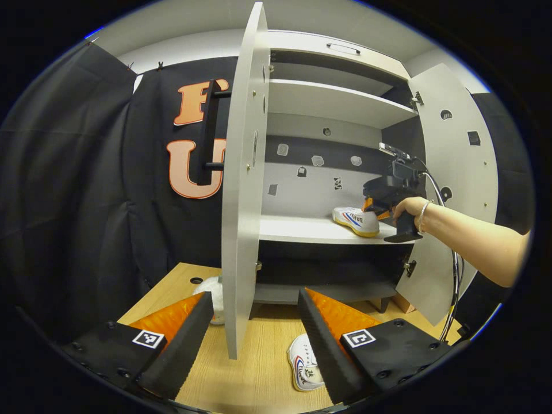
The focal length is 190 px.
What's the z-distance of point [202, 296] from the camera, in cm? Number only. 13.1
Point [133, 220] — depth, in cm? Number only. 73.0
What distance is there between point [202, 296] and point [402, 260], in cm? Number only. 62.0
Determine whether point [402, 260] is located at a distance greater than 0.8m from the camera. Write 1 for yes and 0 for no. 0
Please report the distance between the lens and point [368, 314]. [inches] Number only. 19.8
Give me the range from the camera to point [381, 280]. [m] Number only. 0.534
